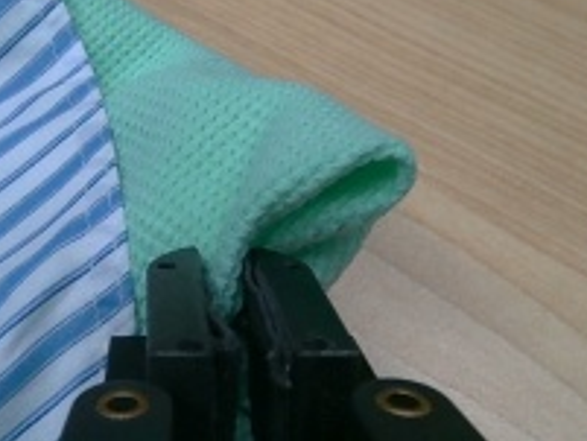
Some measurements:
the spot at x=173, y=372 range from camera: 7.4 centimetres
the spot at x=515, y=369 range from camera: 14.6 centimetres
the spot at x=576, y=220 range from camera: 16.7 centimetres
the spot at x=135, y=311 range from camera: 11.5 centimetres
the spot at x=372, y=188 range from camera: 11.4 centimetres
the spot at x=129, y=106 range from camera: 15.0 centimetres
